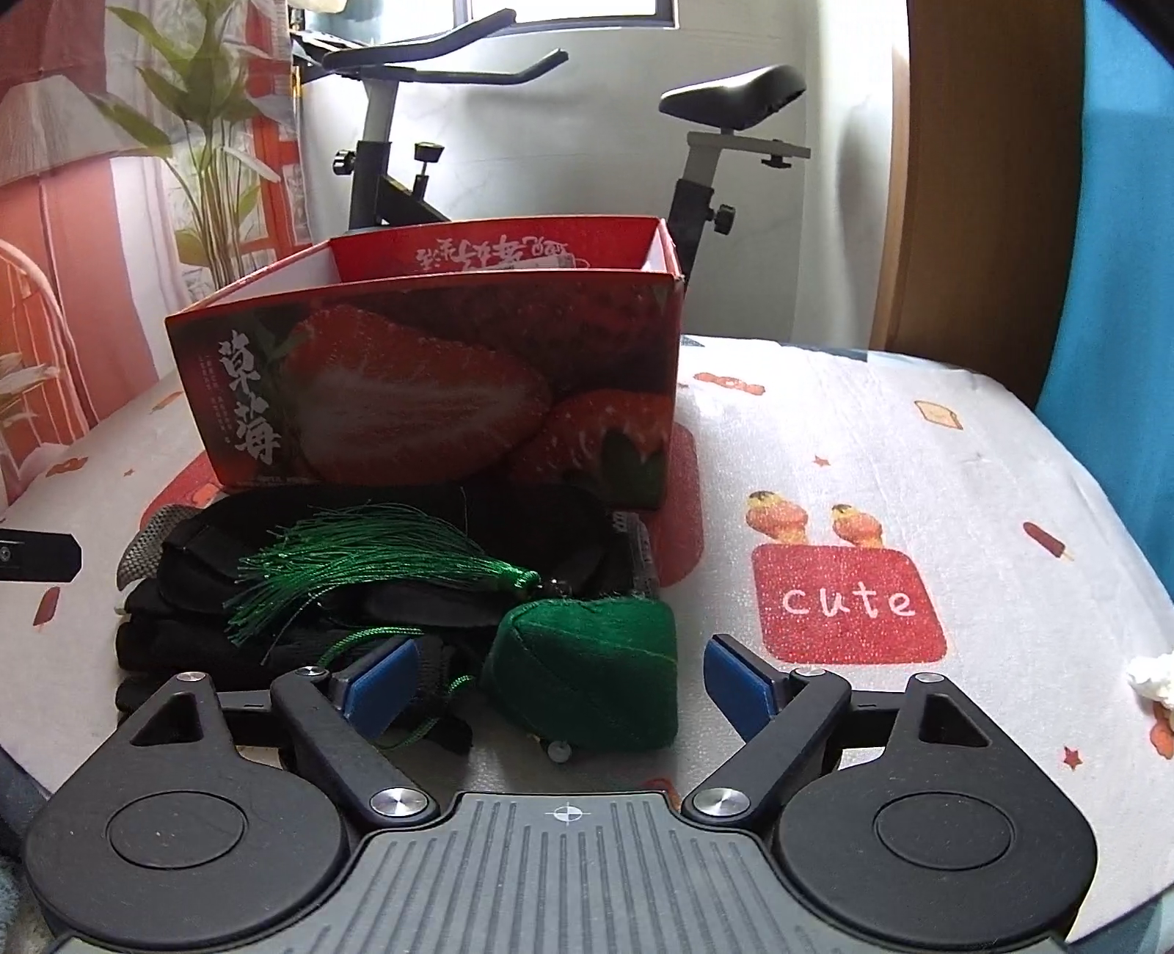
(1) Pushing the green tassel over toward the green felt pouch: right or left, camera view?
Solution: Right
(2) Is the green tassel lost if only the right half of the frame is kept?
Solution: Yes
